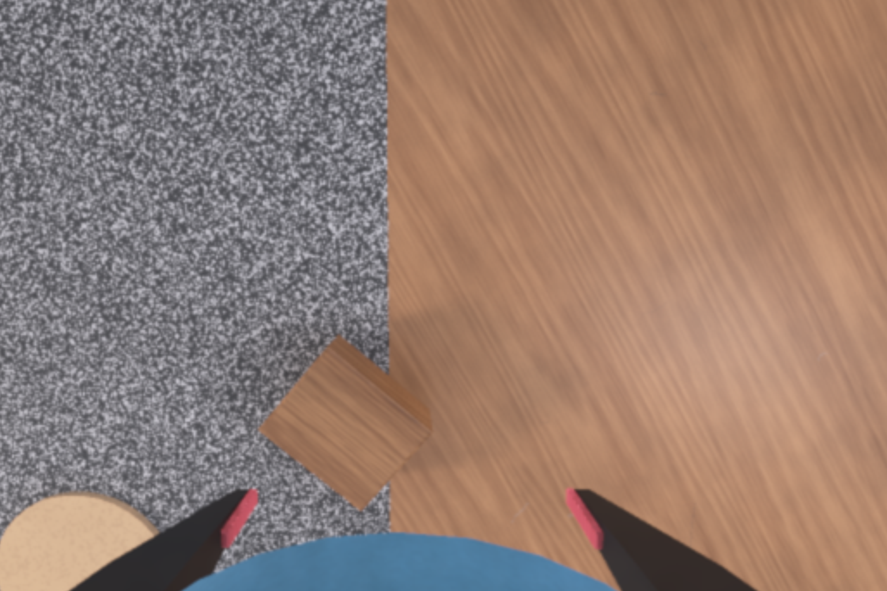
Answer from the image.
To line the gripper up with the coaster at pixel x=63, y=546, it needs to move 17 cm left.
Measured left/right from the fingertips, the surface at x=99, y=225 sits 14 cm left.
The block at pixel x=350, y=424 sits 7 cm from the gripper's fingertips.
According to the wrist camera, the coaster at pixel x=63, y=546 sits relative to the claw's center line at 8 cm down.
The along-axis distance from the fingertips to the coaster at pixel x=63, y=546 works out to 9 cm.
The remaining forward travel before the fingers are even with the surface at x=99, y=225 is 9 cm.
